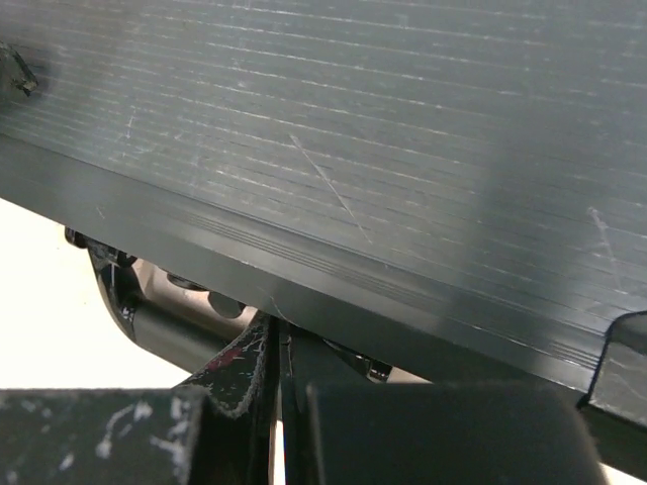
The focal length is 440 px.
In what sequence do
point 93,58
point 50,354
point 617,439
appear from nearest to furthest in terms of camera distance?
1. point 617,439
2. point 93,58
3. point 50,354

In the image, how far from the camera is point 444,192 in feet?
0.291

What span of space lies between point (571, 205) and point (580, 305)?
0.018 metres

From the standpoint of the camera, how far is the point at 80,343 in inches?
9.38

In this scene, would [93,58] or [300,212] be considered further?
[93,58]

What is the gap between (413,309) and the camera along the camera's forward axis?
0.288 feet

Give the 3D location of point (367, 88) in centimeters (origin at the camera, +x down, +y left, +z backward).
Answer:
(-3.3, -0.9, -9.5)

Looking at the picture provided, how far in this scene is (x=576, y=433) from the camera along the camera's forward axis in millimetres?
33

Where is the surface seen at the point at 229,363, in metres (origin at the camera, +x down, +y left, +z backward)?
(0.024, 0.019, -0.087)

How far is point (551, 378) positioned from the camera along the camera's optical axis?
0.261 feet

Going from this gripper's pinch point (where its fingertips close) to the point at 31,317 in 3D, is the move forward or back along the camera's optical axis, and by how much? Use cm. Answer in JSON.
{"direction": "forward", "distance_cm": 10.3}

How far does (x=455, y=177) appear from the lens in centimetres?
8.8

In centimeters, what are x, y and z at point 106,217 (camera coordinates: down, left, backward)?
(-0.7, 6.0, -11.6)

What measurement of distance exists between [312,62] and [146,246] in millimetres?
64

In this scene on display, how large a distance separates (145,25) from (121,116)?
0.085ft

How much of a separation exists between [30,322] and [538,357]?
0.277 meters

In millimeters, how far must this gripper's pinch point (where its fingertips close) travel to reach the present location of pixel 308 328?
48

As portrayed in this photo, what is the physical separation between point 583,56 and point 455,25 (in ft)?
0.081

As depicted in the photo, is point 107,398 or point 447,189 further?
point 447,189

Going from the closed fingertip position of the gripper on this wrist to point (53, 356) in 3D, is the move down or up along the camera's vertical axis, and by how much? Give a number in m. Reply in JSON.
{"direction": "down", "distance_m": 0.045}

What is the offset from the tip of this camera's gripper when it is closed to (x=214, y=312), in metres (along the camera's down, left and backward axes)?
(0.011, 0.037, -0.053)

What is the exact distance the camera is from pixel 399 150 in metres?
0.092

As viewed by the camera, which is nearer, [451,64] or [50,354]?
[451,64]

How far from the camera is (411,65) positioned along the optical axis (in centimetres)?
9.3

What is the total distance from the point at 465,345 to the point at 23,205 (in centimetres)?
13.7

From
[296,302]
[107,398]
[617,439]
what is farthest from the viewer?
[296,302]

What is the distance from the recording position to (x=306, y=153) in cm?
9.9
